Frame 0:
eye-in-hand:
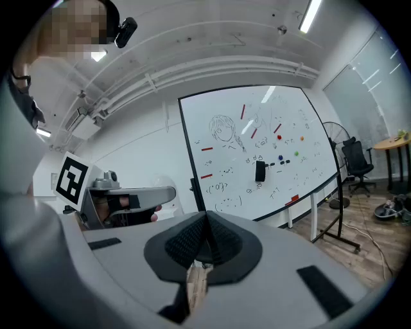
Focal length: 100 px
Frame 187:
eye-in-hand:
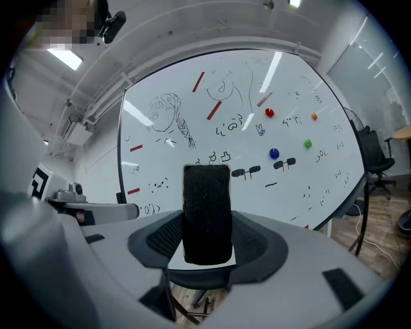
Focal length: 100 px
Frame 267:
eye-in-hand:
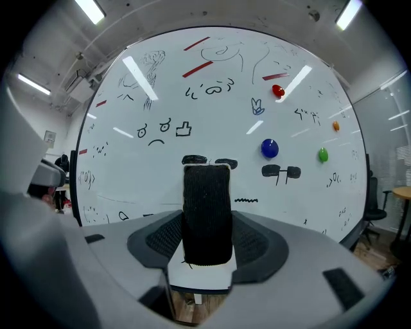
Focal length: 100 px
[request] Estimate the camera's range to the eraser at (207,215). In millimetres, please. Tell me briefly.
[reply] About 85 mm.
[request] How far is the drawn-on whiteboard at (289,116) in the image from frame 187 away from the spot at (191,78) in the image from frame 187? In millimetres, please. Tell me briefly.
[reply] 399 mm
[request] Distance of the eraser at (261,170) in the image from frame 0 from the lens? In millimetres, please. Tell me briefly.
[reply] Depth: 474 mm.
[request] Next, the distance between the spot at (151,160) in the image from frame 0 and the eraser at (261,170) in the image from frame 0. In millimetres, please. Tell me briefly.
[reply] Around 1575 mm.
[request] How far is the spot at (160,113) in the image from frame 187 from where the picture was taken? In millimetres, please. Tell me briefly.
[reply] About 311 mm from the camera.
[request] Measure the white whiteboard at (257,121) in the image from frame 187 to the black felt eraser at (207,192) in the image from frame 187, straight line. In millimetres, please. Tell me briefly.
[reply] Somewhere around 276 mm.
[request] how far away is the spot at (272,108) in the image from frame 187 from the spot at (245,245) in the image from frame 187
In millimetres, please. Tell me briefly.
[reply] Roughly 369 mm in a straight line.
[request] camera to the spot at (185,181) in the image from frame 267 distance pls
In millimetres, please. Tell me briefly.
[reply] Approximately 98 mm.
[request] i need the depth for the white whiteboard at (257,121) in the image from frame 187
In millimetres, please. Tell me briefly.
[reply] Somewhere near 260 mm.
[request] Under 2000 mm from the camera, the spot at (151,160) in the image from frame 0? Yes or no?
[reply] Yes.
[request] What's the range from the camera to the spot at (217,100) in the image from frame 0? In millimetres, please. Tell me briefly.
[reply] Roughly 595 mm from the viewpoint.
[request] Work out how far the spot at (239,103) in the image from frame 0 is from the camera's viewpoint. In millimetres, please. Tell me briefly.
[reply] Around 582 mm.
